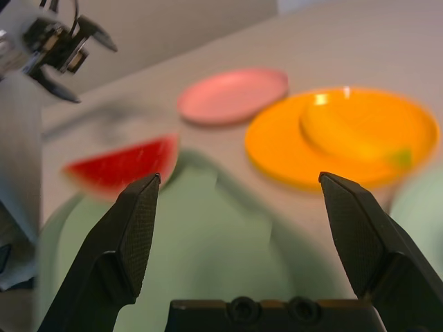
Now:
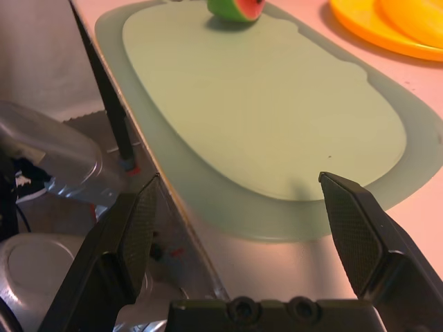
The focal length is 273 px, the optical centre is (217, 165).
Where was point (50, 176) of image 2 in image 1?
out of view
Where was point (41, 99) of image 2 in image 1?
hidden
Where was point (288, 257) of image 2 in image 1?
out of view
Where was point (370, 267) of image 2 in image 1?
on the gripper
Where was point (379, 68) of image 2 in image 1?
[291, 215]
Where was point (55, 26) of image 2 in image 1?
hidden
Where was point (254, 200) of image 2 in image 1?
out of view
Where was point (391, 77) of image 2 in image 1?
[301, 226]
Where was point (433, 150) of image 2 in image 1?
out of view
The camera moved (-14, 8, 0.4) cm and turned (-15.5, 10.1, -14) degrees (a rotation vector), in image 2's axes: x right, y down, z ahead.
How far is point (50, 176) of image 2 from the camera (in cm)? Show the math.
Match in image 1: out of view, so can't triangulate
Depth by eye ≈ 45.9 cm
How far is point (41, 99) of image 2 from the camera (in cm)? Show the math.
Match in image 1: hidden, so can't triangulate
Depth by eye ≈ 134.1 cm
